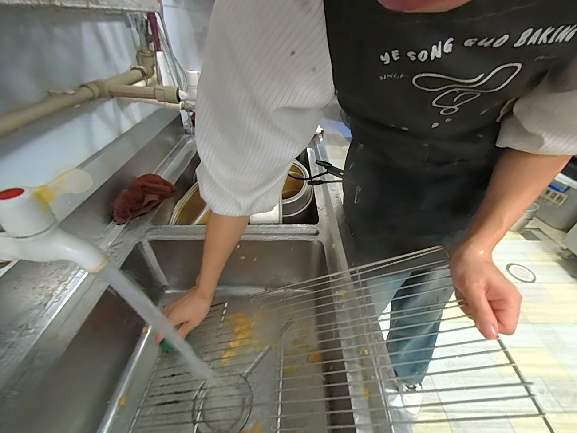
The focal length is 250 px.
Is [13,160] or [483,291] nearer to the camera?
[483,291]

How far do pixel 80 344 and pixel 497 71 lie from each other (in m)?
0.64

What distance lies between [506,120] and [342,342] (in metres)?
0.41

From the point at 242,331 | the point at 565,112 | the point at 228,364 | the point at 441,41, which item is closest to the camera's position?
the point at 441,41

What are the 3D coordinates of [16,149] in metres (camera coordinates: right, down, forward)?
(-0.444, -0.109, 0.412)

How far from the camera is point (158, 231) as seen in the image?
572 millimetres

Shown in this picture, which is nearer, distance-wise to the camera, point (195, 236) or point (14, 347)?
point (14, 347)

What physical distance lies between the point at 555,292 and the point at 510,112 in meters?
1.65

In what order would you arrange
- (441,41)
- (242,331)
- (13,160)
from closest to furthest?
(441,41) < (13,160) < (242,331)

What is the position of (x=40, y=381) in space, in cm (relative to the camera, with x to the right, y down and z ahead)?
(-33.8, 22.5, 34.4)

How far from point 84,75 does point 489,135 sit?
800 mm

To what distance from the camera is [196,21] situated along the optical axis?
1.24 m

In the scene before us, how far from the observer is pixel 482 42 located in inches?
7.80

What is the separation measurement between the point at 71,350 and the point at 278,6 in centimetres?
52.6

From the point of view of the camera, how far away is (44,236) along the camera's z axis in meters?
0.19

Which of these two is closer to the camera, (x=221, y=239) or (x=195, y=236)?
(x=221, y=239)

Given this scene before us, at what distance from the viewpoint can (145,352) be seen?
1.762 ft

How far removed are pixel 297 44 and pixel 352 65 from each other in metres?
0.06

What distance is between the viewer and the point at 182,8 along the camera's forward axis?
3.473 ft

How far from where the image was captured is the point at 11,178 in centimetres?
43.0

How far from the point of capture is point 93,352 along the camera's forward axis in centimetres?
43.6

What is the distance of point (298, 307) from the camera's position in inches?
25.12

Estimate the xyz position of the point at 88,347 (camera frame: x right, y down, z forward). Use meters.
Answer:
(-0.336, 0.220, 0.424)
